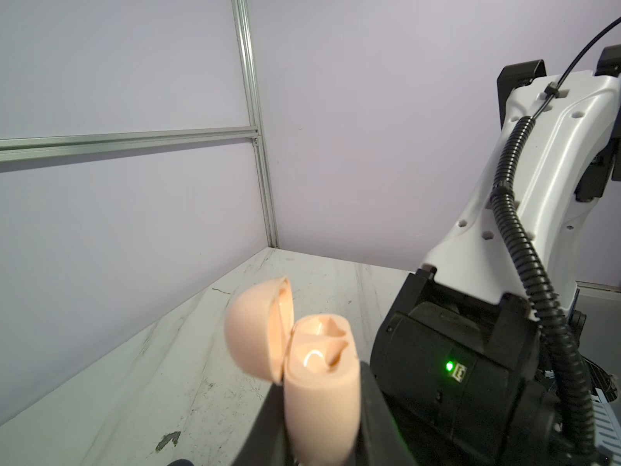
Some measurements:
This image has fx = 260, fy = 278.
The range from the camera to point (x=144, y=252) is 63.9 cm.
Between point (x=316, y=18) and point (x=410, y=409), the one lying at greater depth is point (x=316, y=18).
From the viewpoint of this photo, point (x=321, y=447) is 6.5 cm away.
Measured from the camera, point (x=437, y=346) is 13.6 cm away.
